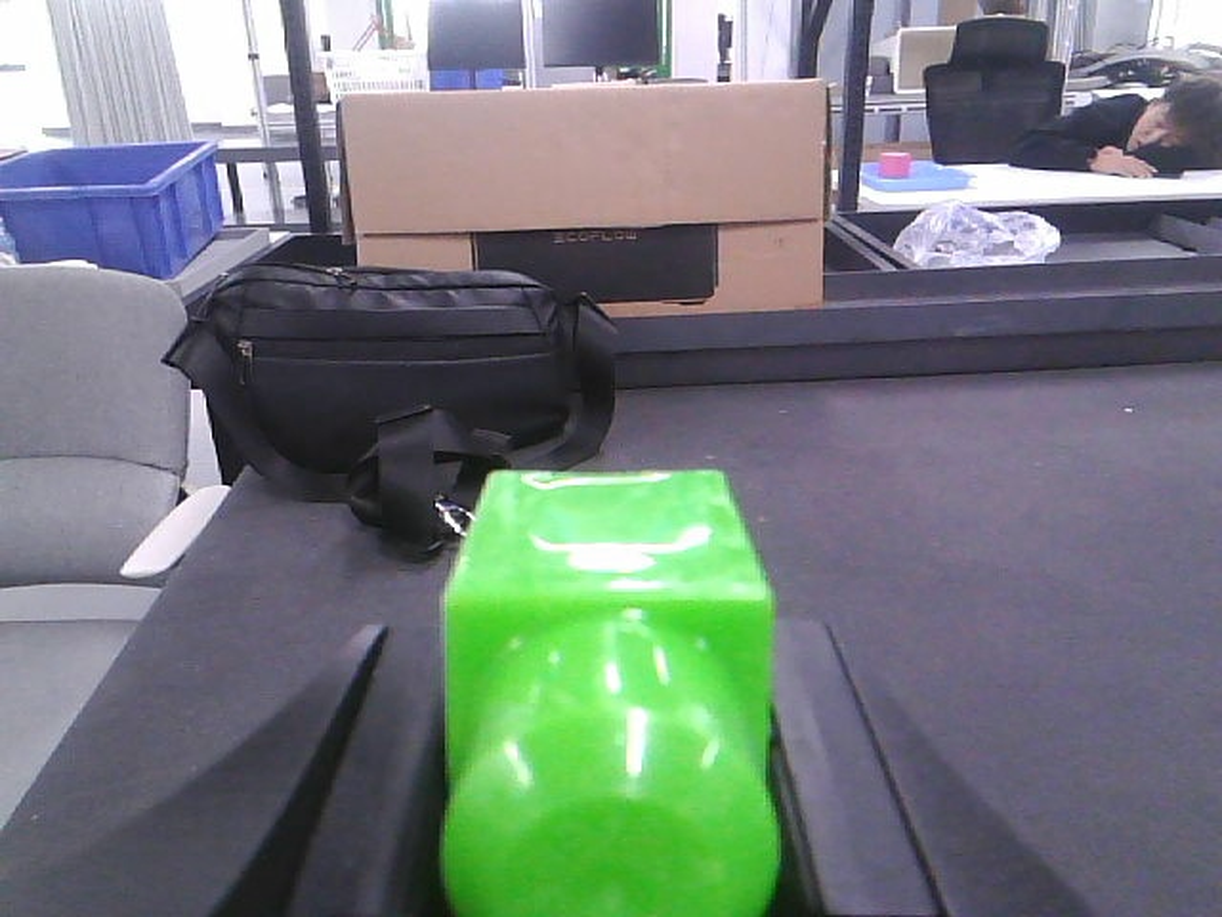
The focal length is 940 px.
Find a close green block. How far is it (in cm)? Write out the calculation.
Position in the image: (608, 597)
Edges: (447, 694), (770, 694)
Size in pixels = 770 - 447 = 323 px
Actual size ≈ 2.9 cm
Distance = focal length * actual size / size in pixels = 940 * 2.9 / 323 = 8.4 cm
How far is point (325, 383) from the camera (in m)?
0.766
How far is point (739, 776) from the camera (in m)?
0.077
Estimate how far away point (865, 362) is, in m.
0.947
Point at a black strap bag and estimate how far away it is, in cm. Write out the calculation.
Position in the image: (375, 390)
Edges: (209, 404), (610, 417)
Size in pixels = sqrt((610 - 209)^2 + (417 - 404)^2) = 401 px
Actual size ≈ 32.4 cm
Distance = focal length * actual size / size in pixels = 940 * 32.4 / 401 = 76.0 cm
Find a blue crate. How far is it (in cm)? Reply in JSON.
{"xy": [134, 209], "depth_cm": 141.2}
